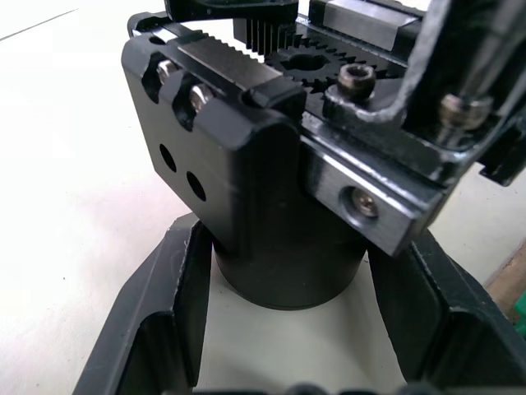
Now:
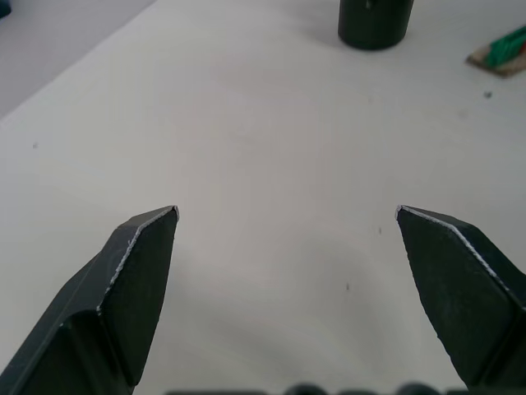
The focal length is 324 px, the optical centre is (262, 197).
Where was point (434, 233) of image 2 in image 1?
on the gripper
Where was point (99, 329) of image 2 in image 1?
on the gripper
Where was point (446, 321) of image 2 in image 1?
on the gripper
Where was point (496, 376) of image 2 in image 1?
on the gripper
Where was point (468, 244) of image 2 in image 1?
on the gripper
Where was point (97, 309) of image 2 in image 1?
on the gripper
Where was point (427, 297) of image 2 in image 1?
on the gripper
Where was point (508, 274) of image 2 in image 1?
on the gripper
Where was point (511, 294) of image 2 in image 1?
on the gripper
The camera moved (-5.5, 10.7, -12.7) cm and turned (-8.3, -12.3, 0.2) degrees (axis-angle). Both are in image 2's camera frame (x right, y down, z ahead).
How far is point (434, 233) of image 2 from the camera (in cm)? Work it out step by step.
In image 1: it moves with the camera, so can't triangulate
Depth ≈ 8.1 cm
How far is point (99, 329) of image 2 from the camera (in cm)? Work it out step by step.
In image 1: it moves with the camera, so can't triangulate
Depth ≈ 5.7 cm
